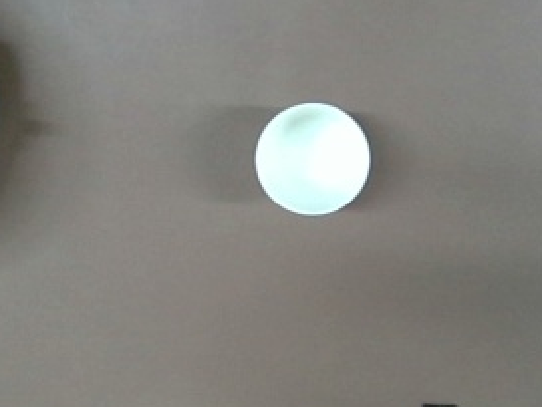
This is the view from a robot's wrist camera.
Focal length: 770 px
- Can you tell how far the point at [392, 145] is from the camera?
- around 60.7 centimetres
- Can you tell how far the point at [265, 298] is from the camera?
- around 63.2 centimetres
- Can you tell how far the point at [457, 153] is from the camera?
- around 60.7 centimetres
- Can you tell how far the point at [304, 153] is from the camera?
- around 54.4 centimetres
